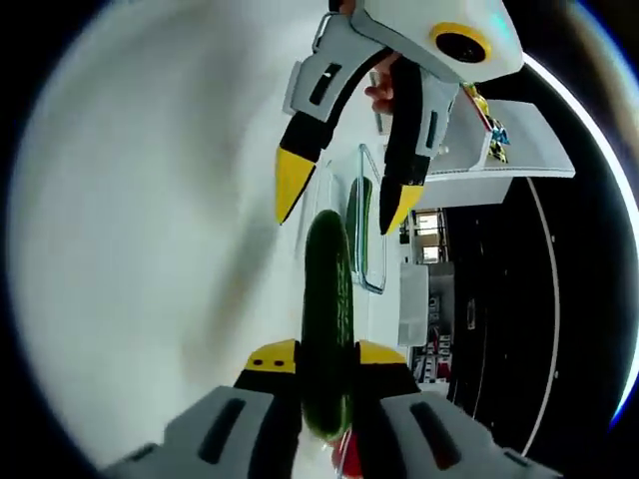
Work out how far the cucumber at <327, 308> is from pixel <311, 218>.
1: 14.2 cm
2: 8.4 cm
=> 1
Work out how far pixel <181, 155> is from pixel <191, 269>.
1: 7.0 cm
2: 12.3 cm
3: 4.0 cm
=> 1
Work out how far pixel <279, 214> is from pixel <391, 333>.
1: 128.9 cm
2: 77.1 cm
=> 2
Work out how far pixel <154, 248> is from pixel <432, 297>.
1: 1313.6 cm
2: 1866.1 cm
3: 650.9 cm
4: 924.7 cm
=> 3
